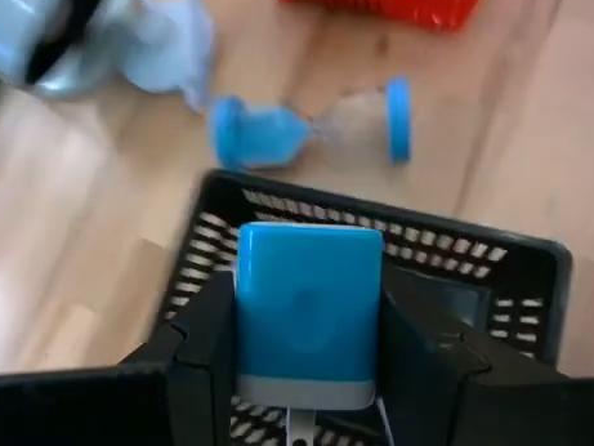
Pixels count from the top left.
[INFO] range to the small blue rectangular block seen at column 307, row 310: 8.5 centimetres
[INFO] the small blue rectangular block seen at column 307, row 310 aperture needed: 2.9 centimetres
